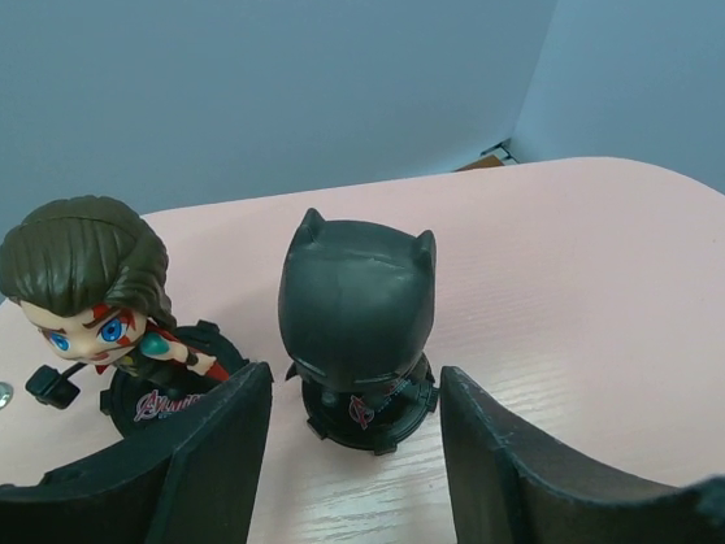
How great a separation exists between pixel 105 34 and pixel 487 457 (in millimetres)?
453

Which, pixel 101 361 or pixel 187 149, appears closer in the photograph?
pixel 101 361

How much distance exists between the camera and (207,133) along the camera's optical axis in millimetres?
527

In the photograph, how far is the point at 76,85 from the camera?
0.426 meters

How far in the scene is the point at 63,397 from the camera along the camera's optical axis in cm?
17.7

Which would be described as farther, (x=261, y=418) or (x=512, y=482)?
(x=261, y=418)

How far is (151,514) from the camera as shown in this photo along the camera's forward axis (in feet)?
0.230

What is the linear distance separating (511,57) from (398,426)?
0.639 meters

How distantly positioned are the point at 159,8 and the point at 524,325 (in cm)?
38.5

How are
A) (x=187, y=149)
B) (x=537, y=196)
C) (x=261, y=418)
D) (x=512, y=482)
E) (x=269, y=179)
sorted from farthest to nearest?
(x=269, y=179)
(x=187, y=149)
(x=537, y=196)
(x=261, y=418)
(x=512, y=482)

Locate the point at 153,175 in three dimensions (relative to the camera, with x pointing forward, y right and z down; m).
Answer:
(0.531, -0.214, -0.098)

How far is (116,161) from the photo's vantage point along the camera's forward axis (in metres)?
0.495

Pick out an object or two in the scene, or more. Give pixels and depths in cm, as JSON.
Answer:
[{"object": "brown-haired figurine", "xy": [90, 287], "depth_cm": 13.2}, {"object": "black-masked figurine", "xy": [356, 313], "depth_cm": 12.2}]

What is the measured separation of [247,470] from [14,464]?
0.414 ft

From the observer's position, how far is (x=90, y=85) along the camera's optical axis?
1.416 feet

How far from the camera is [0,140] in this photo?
42.6 centimetres

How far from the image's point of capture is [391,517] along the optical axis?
18.0 centimetres

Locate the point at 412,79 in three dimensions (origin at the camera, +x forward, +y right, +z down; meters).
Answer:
(0.628, 0.062, -0.236)
